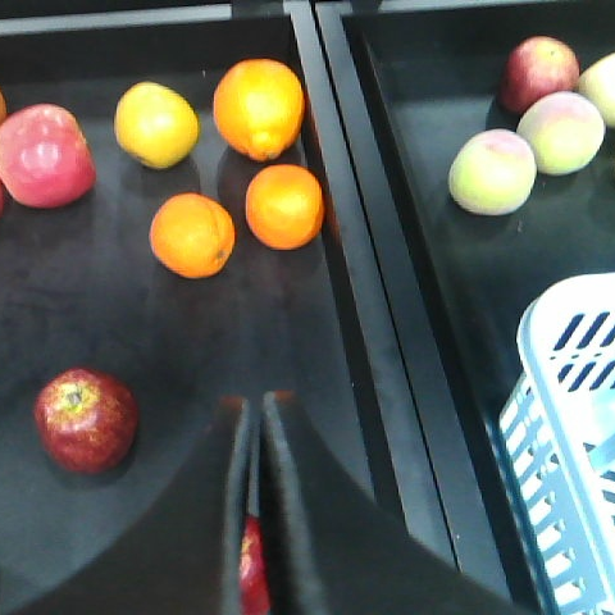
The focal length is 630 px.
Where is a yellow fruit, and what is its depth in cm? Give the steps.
Location: (155, 121)
Edge pixels: (121, 99), (190, 150)
Size in the image = √((190 − 121)² + (150 − 99)²) = 86 px
True size ≈ 8.2 cm
Distance = focal length × true size / size in the image = 630 × 8.2 / 86 = 60.1 cm
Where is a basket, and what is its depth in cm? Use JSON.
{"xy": [591, 415], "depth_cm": 50.1}
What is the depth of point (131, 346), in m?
0.547
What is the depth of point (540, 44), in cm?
66.8
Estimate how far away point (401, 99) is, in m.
0.732
